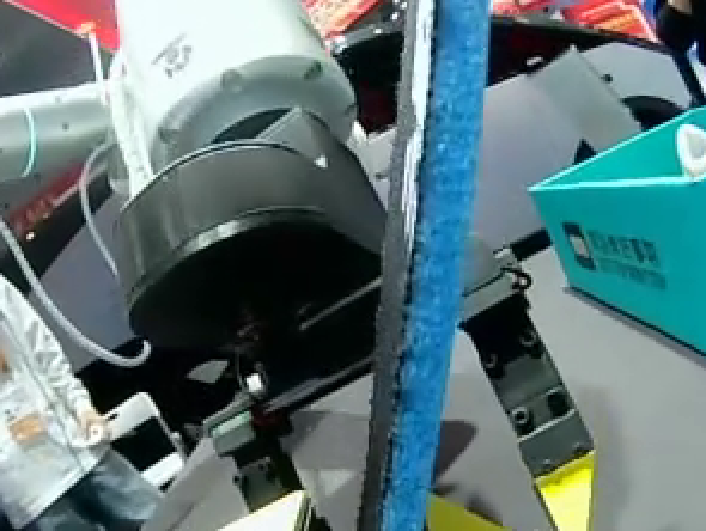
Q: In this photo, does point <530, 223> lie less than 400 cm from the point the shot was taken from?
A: yes
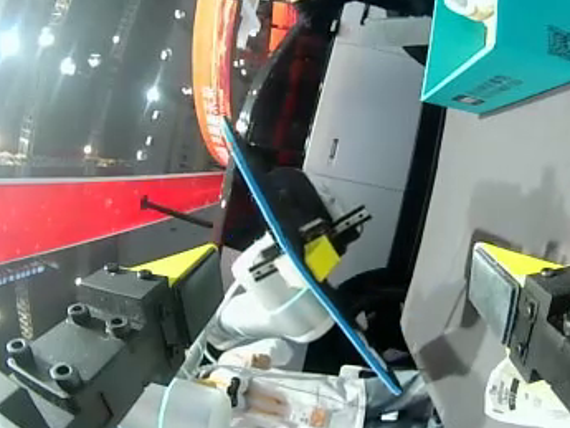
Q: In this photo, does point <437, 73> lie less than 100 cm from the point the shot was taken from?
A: yes
